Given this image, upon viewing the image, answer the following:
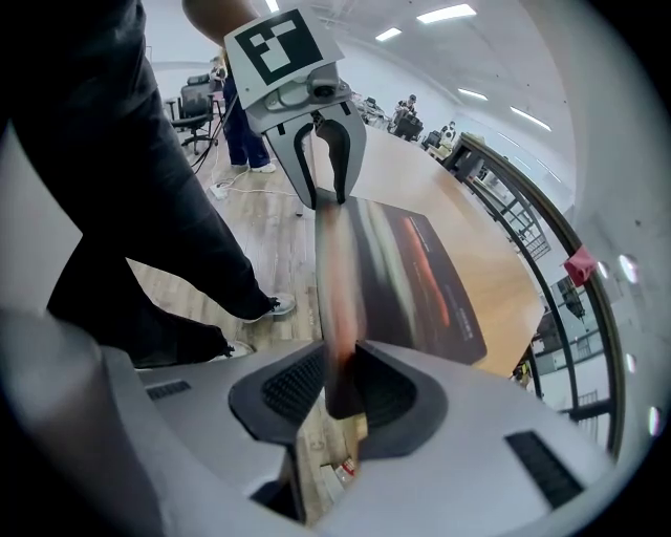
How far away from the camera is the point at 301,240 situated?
1.134 metres

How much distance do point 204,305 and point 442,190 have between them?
121.3cm

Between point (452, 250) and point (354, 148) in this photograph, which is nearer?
point (354, 148)

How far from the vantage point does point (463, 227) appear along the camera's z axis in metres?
0.320

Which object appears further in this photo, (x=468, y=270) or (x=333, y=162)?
(x=468, y=270)

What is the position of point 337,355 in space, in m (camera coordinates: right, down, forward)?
(-0.003, 0.071, 0.111)

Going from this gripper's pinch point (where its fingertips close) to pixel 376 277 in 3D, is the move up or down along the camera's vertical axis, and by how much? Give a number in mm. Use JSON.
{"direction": "up", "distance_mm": 39}

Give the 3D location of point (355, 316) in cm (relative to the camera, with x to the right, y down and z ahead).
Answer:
(1.3, 4.5, 12.9)

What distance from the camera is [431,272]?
0.171 meters

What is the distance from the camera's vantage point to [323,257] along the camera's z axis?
144mm

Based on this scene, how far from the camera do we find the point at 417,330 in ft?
0.428

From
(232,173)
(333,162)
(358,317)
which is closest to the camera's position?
(358,317)

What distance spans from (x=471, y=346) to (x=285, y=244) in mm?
1100

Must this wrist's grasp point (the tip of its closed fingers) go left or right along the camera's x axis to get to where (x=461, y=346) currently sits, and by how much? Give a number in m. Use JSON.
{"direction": "right", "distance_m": 0.140}

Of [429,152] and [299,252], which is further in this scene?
[429,152]

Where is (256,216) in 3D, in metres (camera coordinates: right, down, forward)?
(-0.650, -0.356, 1.111)

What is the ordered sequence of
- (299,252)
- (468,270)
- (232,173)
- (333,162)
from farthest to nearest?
(232,173) > (299,252) > (468,270) > (333,162)

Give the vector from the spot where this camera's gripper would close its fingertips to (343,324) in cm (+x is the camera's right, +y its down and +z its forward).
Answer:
(0.9, -0.3, 1.5)

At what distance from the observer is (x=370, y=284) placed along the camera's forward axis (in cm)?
14.8

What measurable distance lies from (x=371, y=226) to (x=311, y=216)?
1.182 meters

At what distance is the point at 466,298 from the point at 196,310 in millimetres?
1101

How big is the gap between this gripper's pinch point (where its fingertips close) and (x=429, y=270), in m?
0.137

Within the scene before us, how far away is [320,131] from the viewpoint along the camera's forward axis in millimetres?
154

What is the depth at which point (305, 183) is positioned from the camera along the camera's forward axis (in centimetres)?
16.0

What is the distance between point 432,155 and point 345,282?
2434 millimetres

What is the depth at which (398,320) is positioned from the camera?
138mm

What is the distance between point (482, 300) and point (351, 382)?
23.0 centimetres
